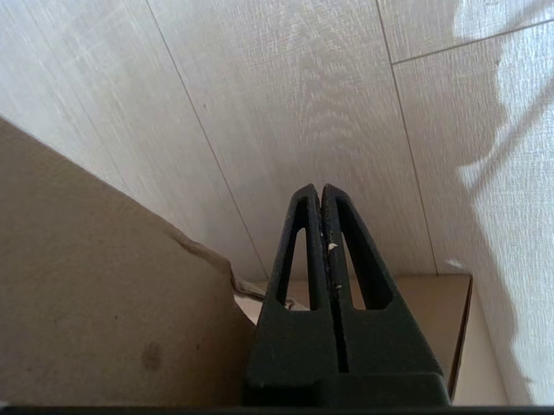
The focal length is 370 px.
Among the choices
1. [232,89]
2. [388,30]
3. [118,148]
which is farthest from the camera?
[118,148]

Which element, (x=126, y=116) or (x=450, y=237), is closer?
(x=450, y=237)

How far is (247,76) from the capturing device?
32.5 centimetres

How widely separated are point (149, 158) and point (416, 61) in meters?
0.332

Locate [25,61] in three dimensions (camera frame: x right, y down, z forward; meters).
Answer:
(-0.343, -0.199, 0.515)

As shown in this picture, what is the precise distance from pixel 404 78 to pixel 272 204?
181 millimetres

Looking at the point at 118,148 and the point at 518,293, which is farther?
the point at 118,148

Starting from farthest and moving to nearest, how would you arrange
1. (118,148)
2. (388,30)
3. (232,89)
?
1. (118,148)
2. (232,89)
3. (388,30)

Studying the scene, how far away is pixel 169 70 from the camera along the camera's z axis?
0.373 m

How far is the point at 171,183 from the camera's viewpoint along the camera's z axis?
0.461 meters

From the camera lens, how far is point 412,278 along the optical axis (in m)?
0.327

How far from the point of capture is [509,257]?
0.270 meters

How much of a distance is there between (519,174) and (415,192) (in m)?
0.072

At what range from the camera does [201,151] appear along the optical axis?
1.326 feet

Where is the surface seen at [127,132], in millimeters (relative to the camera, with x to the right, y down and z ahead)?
(-183, -92, 461)

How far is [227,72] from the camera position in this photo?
13.22 inches

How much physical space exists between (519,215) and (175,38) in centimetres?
32.5

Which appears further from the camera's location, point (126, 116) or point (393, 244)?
point (126, 116)

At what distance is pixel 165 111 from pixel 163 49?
0.217 ft

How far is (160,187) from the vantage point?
47.8 cm

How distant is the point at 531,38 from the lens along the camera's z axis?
207 mm

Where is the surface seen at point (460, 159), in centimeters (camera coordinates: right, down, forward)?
(13.1, -3.4, 26.0)

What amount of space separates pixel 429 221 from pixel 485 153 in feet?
0.228
